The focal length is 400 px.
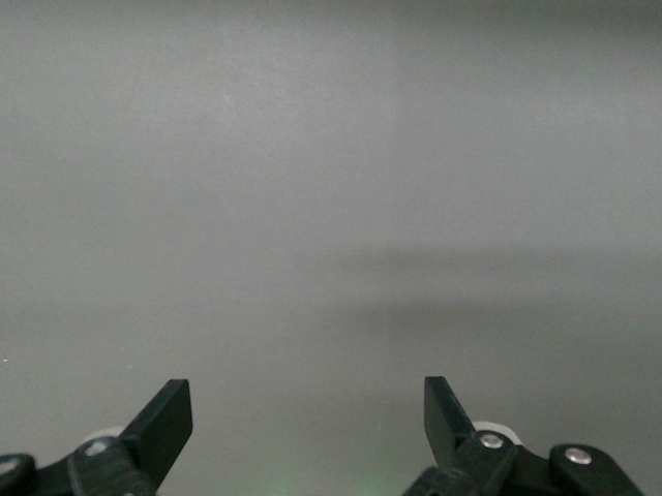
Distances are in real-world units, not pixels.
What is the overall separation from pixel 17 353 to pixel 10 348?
1.1cm

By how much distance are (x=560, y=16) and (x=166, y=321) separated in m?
0.657

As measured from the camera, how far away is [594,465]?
0.304ft

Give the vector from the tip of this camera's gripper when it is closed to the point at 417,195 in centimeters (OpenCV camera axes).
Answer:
(12.1, -13.8, 37.2)

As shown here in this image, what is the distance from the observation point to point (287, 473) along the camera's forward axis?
641 mm

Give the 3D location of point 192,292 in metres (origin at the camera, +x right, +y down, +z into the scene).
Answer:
(-0.202, 0.058, 0.571)

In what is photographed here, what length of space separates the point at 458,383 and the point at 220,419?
0.368 m

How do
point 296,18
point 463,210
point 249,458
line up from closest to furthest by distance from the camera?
1. point 296,18
2. point 463,210
3. point 249,458

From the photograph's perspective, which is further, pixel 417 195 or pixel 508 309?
pixel 508 309

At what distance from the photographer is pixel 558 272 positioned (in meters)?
0.559

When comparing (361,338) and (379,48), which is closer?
(379,48)

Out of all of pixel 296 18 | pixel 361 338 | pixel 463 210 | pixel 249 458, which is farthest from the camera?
pixel 249 458

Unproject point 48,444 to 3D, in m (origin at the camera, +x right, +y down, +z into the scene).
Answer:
(-0.454, 0.305, 0.631)

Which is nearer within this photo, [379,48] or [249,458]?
[379,48]

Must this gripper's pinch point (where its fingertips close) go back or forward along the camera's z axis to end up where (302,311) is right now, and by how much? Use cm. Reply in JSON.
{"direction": "forward", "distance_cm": 41.2}

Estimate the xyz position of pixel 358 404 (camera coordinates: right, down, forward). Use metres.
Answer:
(0.037, 0.232, 0.610)

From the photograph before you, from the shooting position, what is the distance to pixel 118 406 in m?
0.615

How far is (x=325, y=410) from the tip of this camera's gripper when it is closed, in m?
0.485

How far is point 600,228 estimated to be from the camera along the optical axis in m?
0.545

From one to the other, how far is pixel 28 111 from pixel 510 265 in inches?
26.53

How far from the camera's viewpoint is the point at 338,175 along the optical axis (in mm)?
531

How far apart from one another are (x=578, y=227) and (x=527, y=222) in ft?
0.237

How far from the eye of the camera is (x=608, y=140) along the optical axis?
0.517m

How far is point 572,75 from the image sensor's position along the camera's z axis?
50.0 cm

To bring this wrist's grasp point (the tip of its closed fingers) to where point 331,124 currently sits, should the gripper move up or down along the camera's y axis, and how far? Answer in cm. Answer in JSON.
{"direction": "up", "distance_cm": 22.7}

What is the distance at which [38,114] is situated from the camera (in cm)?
51.5

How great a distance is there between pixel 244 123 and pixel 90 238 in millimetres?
270
